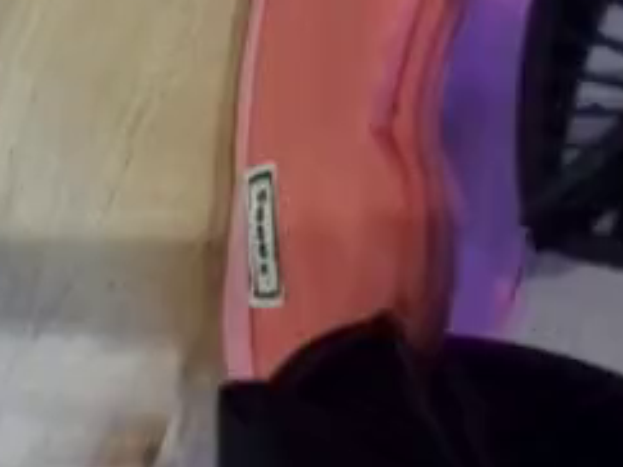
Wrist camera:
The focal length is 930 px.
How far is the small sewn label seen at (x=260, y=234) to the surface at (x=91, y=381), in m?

0.085m.

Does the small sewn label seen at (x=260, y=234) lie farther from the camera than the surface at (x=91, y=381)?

No.

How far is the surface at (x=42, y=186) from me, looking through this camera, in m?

0.281m.

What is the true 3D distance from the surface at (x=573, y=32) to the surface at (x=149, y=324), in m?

0.149m.

